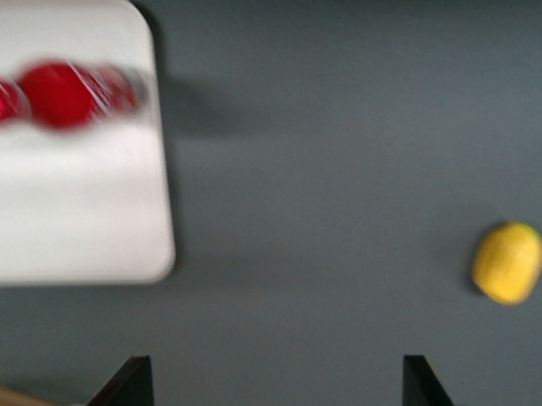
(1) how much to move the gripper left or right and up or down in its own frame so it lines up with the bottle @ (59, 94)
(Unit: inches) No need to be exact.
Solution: left: 6; up: 5
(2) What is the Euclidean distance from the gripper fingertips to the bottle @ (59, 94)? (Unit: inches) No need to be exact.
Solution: 9
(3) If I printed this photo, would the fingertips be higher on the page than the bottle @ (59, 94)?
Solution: no
